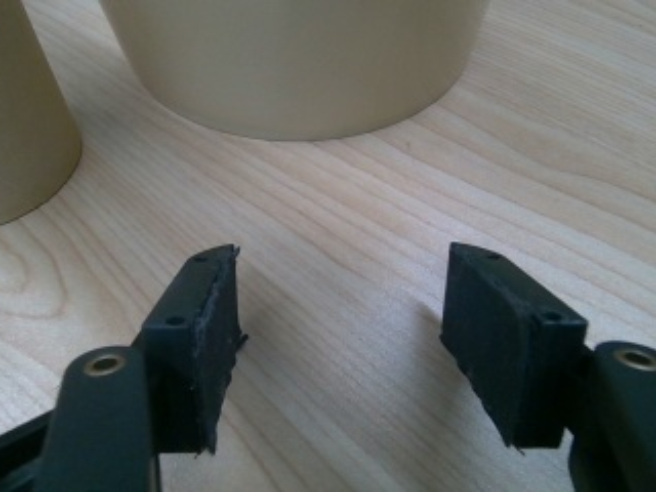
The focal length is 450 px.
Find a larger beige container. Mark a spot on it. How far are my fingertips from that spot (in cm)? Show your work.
Where the fingertips would meet: at (340, 271), depth ≈ 11.2 cm
Larger beige container: at (273, 68), depth ≈ 12.1 cm
Forward = object depth - fingertip depth = 12.1 - 11.2 = 0.9 cm
Right of the fingertips ≈ -1.7 cm
Down from the fingertips ≈ -5.5 cm
Total distance = √(forward² + right² + down²) = √(0.9² + (-1.7)² + (-5.5)²) = 5.8 cm
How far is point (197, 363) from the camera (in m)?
0.065
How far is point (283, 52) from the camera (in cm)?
11.7
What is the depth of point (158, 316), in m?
0.067
